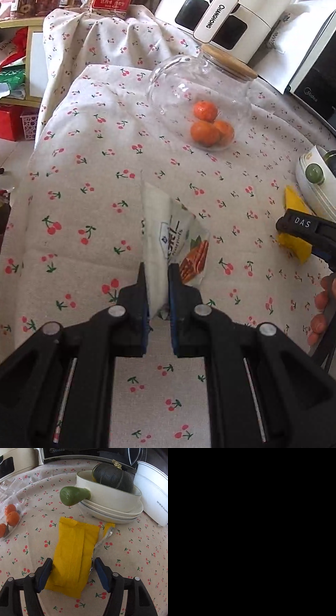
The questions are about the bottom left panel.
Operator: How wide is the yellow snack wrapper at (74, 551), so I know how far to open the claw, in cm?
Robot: 5.6 centimeters.
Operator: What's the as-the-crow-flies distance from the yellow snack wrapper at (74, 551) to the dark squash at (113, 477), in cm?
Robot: 15.0 centimeters.
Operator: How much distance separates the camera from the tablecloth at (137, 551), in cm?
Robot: 11.8 centimeters.
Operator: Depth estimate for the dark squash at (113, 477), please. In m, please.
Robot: 0.098 meters.
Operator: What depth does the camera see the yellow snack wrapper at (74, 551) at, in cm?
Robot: 11.3 centimeters.
